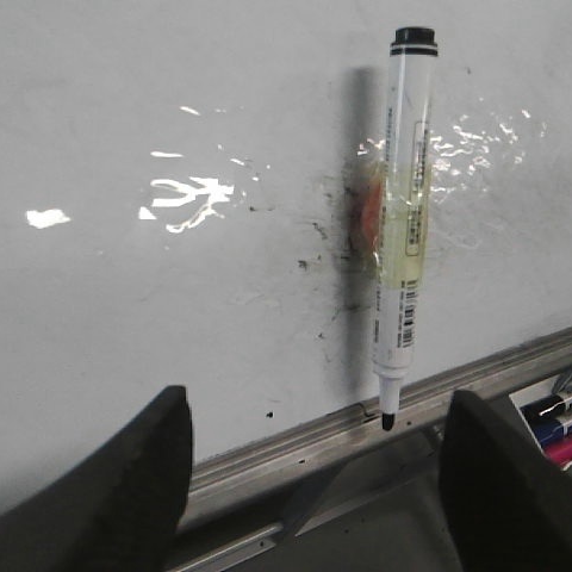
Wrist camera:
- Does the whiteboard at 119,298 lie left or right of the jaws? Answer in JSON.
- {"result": "left"}
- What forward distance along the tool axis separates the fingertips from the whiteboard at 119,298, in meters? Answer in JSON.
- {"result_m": 0.072}
